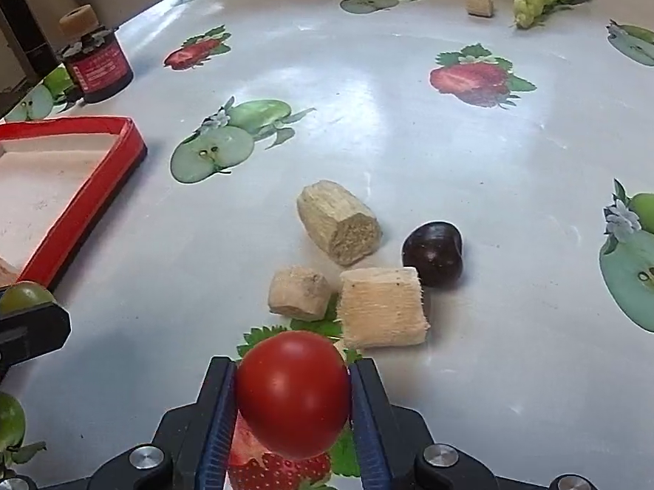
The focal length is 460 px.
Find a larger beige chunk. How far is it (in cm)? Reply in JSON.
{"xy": [336, 220], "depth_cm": 19.4}
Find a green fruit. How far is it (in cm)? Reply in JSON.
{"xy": [652, 283], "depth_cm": 16.2}
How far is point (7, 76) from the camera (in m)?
1.813
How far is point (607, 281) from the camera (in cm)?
17.0
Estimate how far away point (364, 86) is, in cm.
30.2
